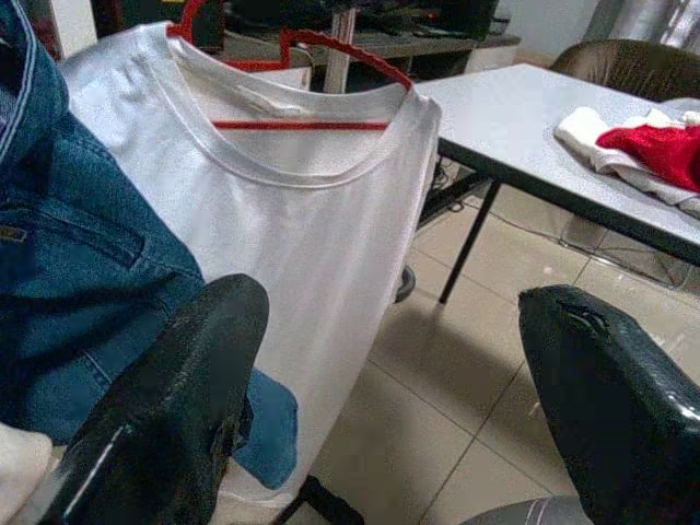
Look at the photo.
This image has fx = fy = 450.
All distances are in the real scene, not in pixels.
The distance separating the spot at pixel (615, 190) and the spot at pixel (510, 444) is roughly 0.64 meters.
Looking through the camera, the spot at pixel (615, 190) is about 0.60 meters away.
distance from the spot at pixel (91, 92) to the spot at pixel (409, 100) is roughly 0.23 meters
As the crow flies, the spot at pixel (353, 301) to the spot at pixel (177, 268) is 0.22 meters.
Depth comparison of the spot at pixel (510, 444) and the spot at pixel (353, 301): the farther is the spot at pixel (510, 444).
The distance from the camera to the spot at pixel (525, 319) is 0.10 meters.
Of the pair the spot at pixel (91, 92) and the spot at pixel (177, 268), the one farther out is the spot at pixel (91, 92).
